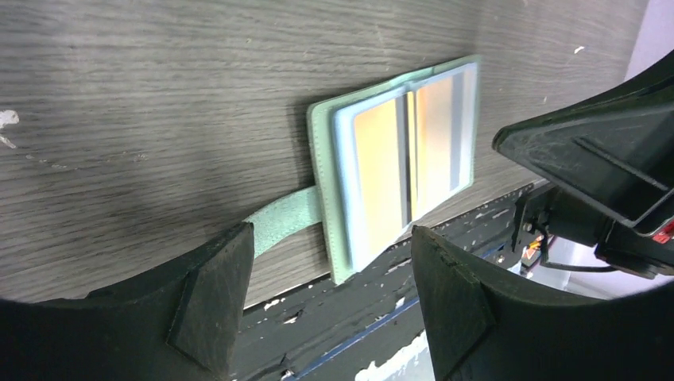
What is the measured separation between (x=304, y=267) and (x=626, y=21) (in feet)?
1.969

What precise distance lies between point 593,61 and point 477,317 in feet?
1.658

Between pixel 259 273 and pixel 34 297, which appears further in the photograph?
pixel 259 273

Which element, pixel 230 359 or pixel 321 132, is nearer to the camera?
pixel 230 359

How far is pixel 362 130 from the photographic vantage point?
17.4 cm

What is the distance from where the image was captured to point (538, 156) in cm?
17.3

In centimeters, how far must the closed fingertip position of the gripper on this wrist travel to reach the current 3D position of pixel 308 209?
3.5

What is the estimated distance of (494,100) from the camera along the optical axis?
287 millimetres

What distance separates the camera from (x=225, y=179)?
0.479 feet

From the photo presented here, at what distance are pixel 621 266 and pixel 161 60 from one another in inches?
18.43

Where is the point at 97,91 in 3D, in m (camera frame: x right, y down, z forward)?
(-0.076, -0.032, 0.108)

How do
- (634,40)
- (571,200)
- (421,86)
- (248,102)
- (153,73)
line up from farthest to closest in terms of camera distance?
1. (634,40)
2. (571,200)
3. (421,86)
4. (248,102)
5. (153,73)

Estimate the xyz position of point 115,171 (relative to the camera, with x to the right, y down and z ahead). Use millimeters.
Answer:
(-76, -8, 118)

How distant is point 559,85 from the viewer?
0.380m

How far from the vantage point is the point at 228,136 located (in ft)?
0.465

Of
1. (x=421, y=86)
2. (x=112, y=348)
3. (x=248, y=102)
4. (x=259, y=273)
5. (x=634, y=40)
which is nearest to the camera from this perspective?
(x=112, y=348)

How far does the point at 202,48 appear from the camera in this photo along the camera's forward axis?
0.125 m

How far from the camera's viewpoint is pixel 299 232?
183 millimetres

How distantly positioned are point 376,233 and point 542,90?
271 millimetres

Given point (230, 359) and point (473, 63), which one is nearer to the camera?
point (230, 359)

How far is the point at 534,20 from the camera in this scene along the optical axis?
0.296 m

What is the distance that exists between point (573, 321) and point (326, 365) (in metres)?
0.210

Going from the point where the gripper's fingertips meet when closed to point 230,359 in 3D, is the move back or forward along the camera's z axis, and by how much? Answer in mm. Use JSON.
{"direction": "back", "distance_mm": 32}

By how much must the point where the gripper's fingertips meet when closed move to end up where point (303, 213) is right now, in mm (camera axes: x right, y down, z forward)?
(-15, -7, 30)

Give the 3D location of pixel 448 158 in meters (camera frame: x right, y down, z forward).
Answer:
(0.080, -0.025, 0.245)

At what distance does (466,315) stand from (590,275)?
0.790 metres

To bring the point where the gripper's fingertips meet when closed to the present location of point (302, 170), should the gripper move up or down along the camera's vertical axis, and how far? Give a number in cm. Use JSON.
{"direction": "up", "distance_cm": 2.9}
